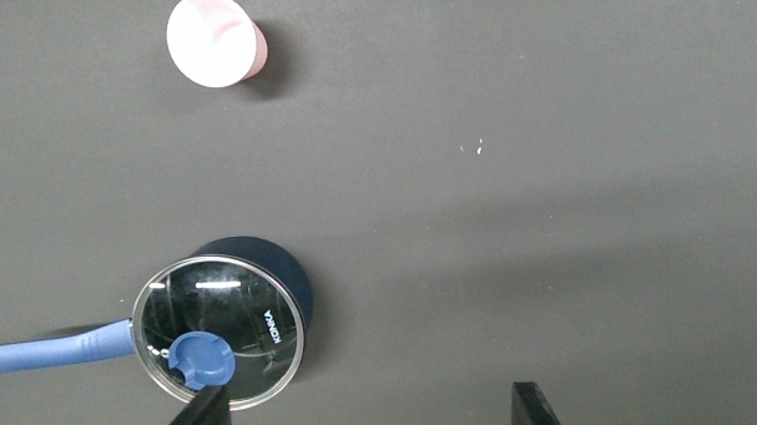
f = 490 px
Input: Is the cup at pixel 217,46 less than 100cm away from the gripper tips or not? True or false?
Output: True
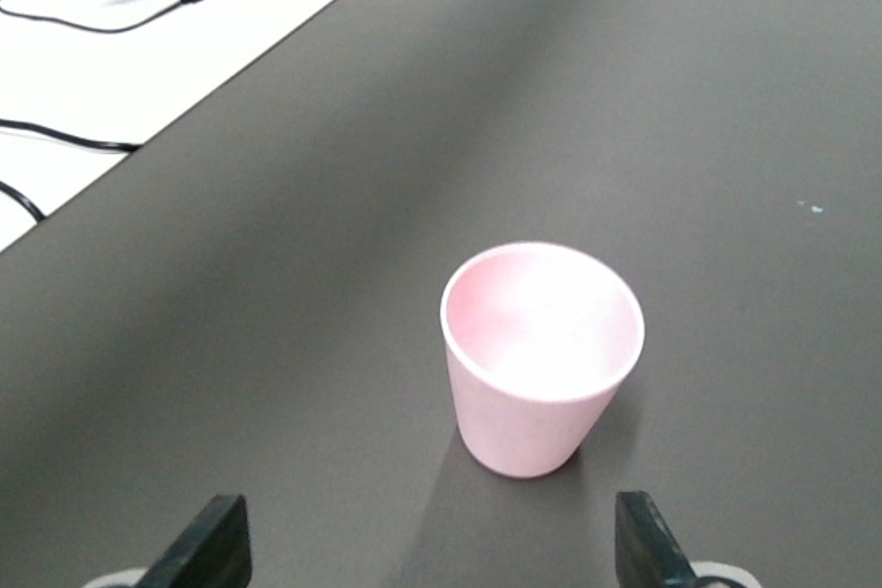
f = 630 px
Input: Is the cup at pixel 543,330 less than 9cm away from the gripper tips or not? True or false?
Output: False
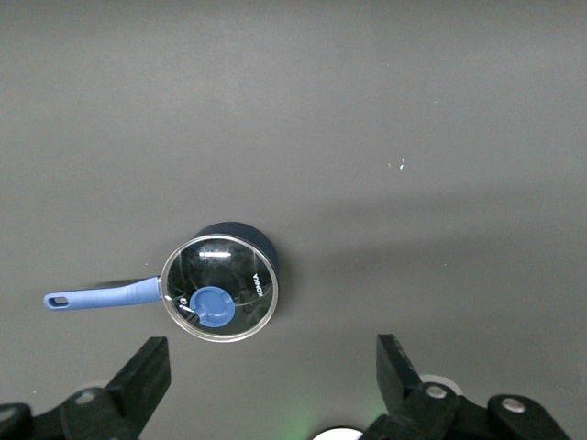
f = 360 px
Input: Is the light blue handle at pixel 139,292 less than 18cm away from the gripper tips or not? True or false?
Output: False
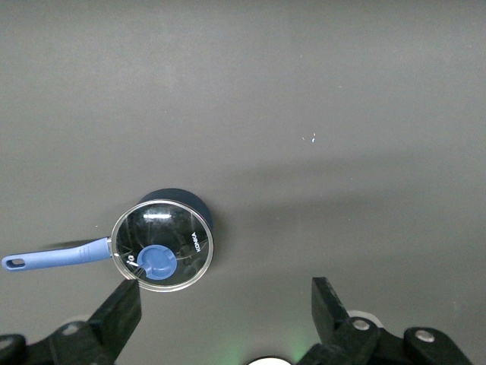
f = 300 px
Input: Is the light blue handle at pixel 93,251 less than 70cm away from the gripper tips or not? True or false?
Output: True
